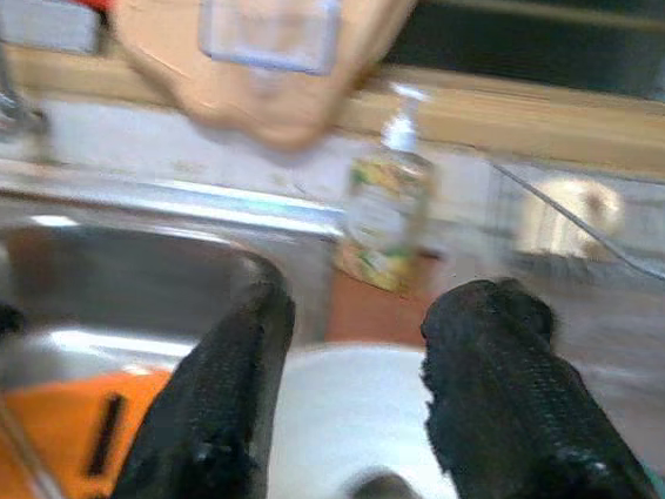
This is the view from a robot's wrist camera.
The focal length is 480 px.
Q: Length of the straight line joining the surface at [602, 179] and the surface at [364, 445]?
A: 46 cm
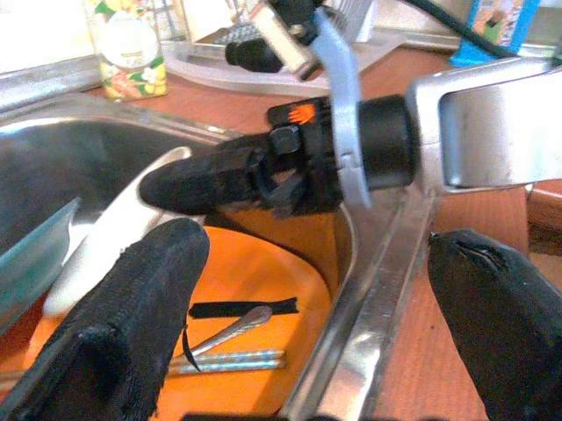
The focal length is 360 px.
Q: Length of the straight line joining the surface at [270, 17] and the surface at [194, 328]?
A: 24 cm
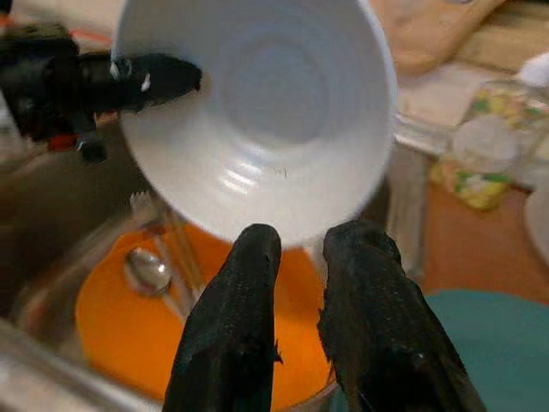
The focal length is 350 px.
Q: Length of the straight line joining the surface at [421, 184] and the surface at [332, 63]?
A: 25 cm
